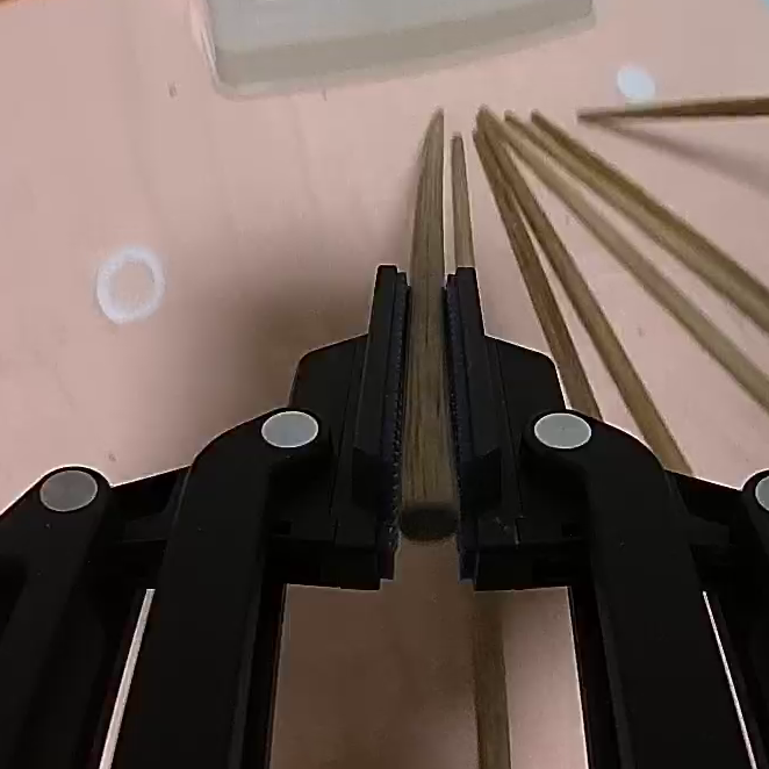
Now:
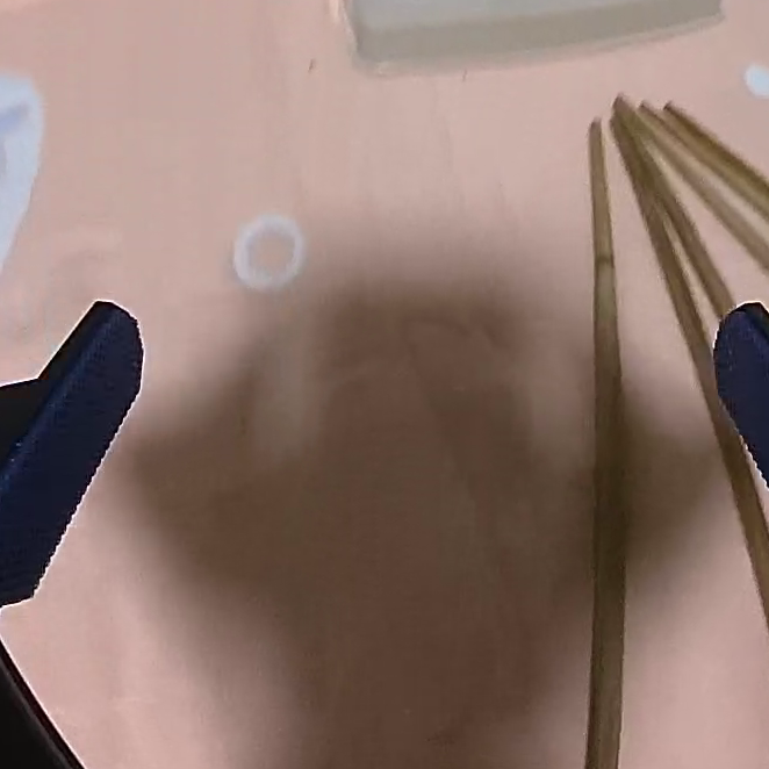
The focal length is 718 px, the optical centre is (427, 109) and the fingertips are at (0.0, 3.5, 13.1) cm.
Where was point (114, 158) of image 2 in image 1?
out of view
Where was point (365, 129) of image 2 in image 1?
[224, 153]
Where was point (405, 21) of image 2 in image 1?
[264, 41]
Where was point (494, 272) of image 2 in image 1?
[353, 293]
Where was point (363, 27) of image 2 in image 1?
[220, 49]
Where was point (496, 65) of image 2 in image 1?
[359, 81]
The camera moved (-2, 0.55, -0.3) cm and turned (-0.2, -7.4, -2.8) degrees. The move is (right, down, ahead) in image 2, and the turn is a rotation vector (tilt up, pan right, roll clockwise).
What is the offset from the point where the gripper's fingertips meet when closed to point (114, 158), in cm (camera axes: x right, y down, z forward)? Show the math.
Match in image 1: out of view, so can't triangulate
Depth ≈ 27.2 cm
Right of the camera ≈ -12.8 cm
Down from the camera ≈ 2.0 cm
Offset = (right, down, depth) − fingertips = (-12.8, 2.0, 27.2) − (0.0, 3.5, 13.1) = (-12.8, -1.5, 14.1) cm
If I closed now, would that point be between the fingertips? no
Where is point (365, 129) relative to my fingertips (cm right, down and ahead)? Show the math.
Match in image 1: (224, 153)
Lens distortion: too large to triangulate
Depth ≈ 28.7 cm
Right of the camera = (x − centre x) × depth ÷ focal length = (365 − 427) × 28.7 ÷ 718 = -2.5 cm
Down from the camera = (y − centre y) × depth ÷ focal length = (129 − 109) × 28.7 ÷ 718 = 0.8 cm
Offset = (right, down, depth) − fingertips = (-2.5, 0.8, 28.7) − (0.0, 3.5, 13.1) = (-2.5, -2.7, 15.6) cm
If I closed now, would that point be between the fingertips? no
